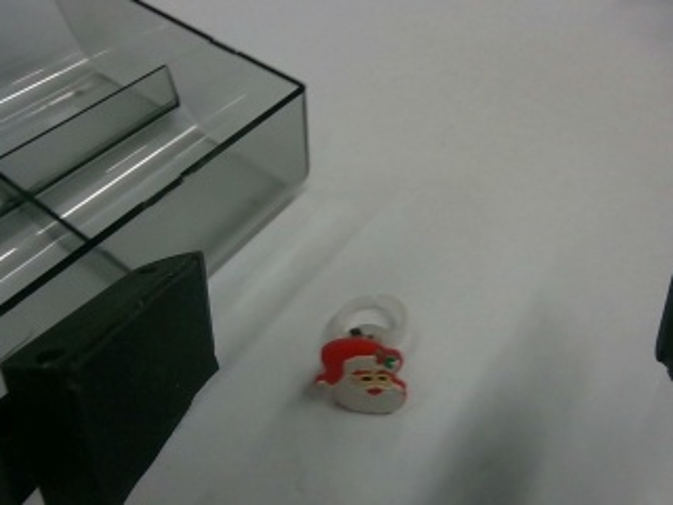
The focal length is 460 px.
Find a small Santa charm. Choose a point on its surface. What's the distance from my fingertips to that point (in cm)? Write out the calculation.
Where the fingertips would meet: pixel (430, 283), depth ≈ 11.4 cm
Small Santa charm: pixel (362, 362), depth ≈ 10.6 cm
Forward = object depth - fingertip depth = 10.6 - 11.4 = -0.8 cm
Right of the fingertips ≈ -1.6 cm
Down from the fingertips ≈ 1.8 cm
Distance = sqrt(forward^2 + right^2 + down^2) = sqrt((-0.8)^2 + (-1.6)^2 + 1.8^2) = 2.5 cm
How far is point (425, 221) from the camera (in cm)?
15.9
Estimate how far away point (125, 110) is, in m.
0.15
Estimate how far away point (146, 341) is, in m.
0.07
